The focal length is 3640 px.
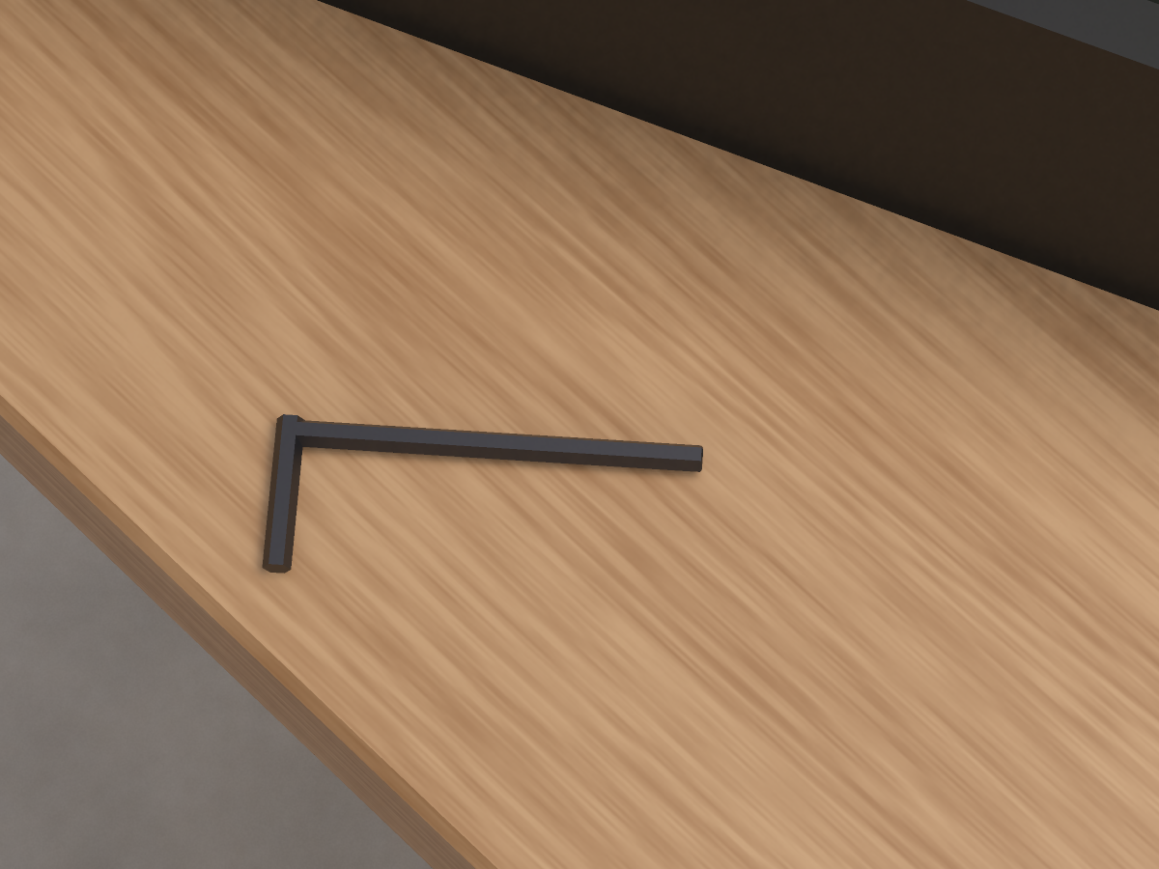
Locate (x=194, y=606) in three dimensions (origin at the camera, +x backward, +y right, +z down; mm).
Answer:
(-577, -61, 27)

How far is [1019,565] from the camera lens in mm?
575

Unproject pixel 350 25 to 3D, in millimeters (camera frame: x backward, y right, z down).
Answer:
(-609, -38, -68)

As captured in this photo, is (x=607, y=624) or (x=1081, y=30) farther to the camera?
(x=607, y=624)

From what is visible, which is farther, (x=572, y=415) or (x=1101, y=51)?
(x=572, y=415)

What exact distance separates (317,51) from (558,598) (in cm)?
10.4

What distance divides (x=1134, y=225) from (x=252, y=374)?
142 millimetres

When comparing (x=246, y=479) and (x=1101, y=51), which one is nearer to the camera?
(x=1101, y=51)

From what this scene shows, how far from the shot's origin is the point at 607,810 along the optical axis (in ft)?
1.835

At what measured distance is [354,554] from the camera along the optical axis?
574 millimetres

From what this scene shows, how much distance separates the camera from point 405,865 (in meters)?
1.249

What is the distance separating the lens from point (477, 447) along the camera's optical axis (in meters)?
0.577

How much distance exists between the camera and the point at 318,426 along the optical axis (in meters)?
0.578

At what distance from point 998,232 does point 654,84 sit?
61 mm

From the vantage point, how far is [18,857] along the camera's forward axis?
4.092 ft

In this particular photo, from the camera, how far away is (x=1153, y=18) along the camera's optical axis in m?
0.527

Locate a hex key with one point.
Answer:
(438,444)

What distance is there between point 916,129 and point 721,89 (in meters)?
0.034
